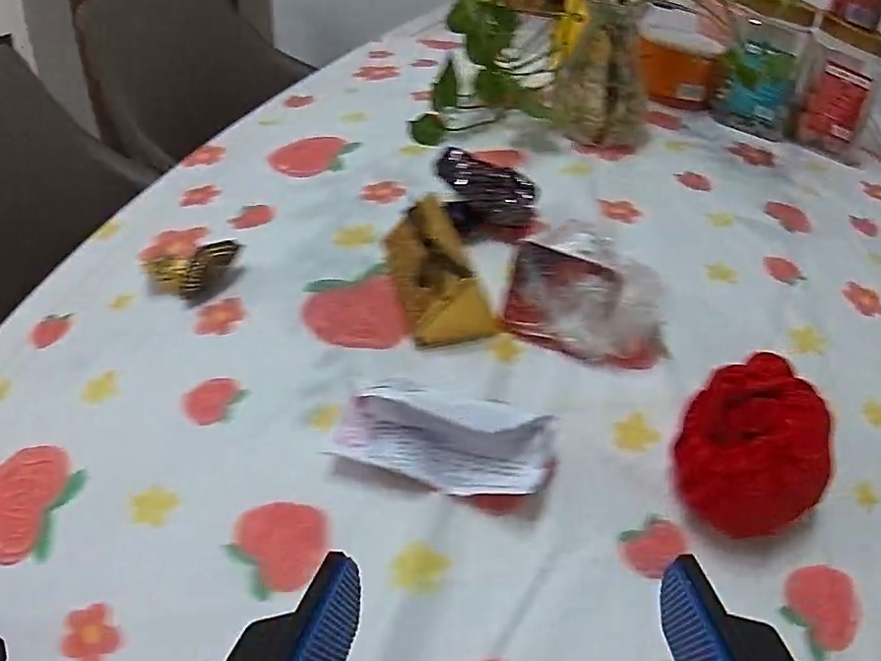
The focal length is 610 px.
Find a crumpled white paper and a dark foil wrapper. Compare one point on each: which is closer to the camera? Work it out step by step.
Crumpled white paper: at (446, 434), depth ≈ 28.0 cm
Dark foil wrapper: at (491, 178), depth ≈ 41.6 cm
Comparison: 28.0 < 41.6
Closer: crumpled white paper
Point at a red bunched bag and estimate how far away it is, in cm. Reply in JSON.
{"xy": [752, 445], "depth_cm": 25.2}
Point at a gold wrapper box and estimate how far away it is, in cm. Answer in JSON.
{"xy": [440, 288], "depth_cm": 33.2}
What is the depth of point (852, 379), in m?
0.37
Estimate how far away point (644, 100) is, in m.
0.51
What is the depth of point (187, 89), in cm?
88.9
